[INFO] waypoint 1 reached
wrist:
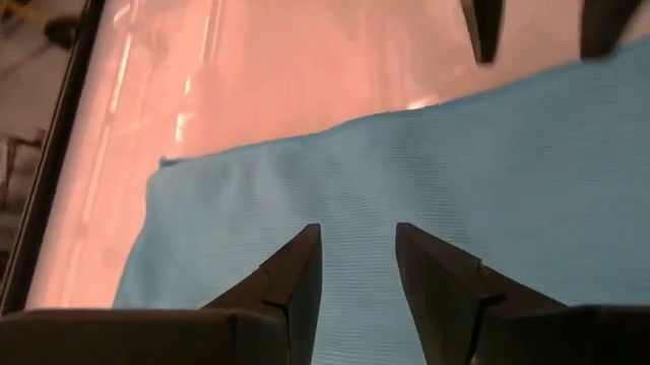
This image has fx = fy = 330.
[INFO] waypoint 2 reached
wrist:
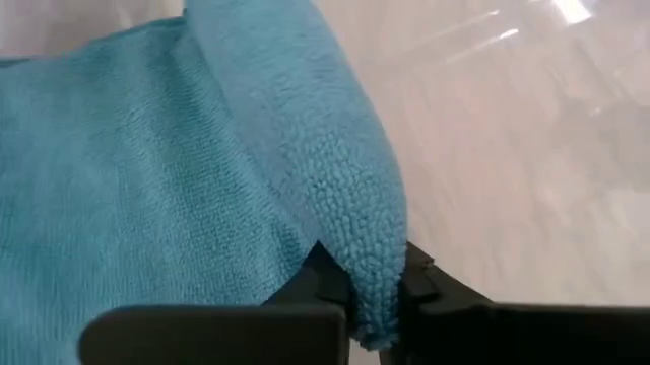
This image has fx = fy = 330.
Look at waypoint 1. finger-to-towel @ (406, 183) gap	8.8 cm
